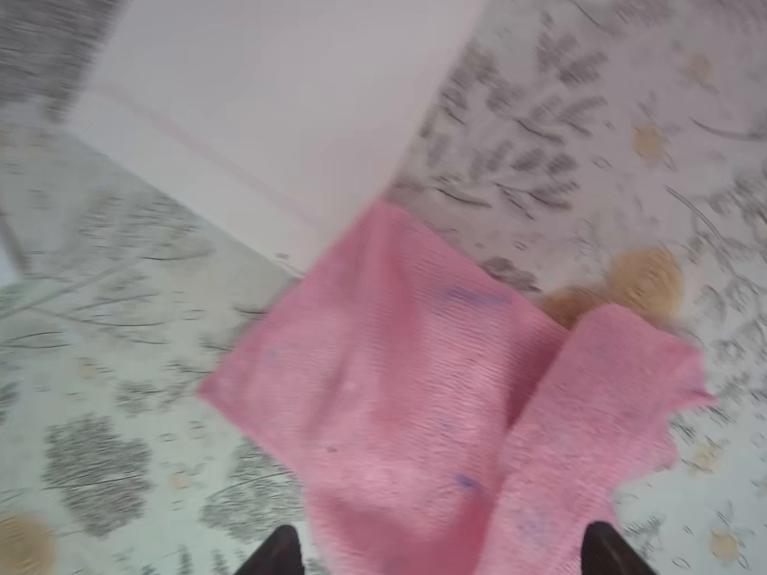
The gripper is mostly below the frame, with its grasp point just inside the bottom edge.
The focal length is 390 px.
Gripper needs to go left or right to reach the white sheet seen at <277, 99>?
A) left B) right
A
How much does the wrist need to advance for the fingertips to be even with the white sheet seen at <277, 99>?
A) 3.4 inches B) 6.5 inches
B
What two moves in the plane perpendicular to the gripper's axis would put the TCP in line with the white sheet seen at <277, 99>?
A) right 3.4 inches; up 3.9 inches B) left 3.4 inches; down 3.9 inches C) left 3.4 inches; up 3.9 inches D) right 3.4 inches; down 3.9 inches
C
